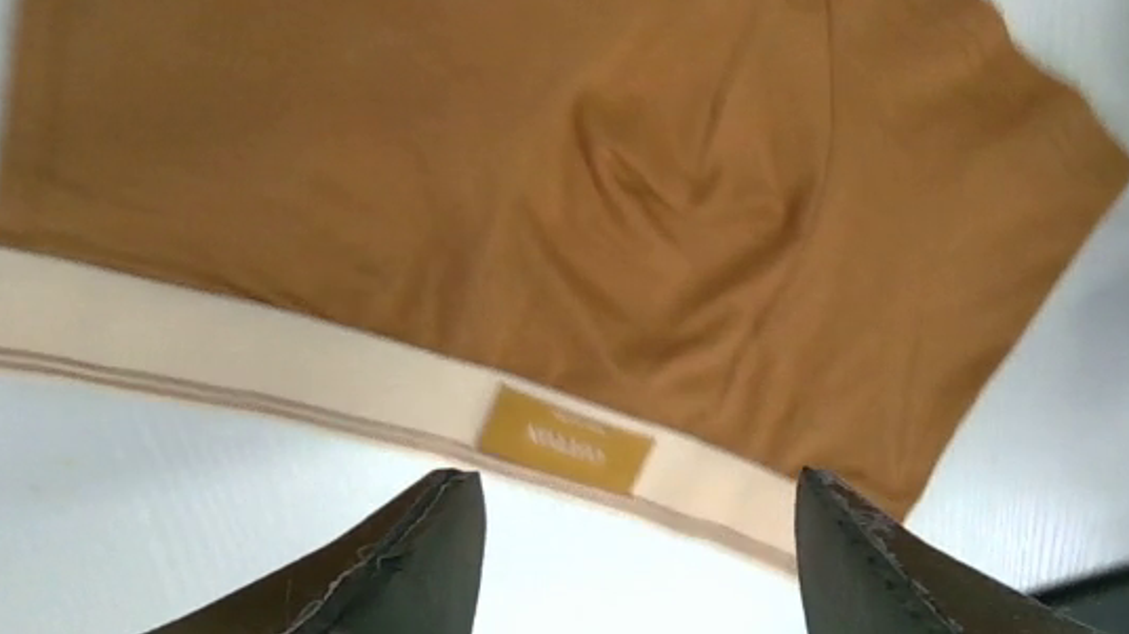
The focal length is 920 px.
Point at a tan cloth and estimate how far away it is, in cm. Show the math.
Position in the image: (592, 135)
Edge pixels: (14, 78), (1072, 252)
Apparent size = √((1072 - 14)² + (252 - 78)²) = 1072 px
Real size ≈ 35.2 cm
Distance from the camera = focal length × real size / apparent size = 920 × 35.2 / 1072 = 30.2 cm
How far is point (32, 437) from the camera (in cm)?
26.7
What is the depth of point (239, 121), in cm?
25.6
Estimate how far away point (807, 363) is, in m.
0.334
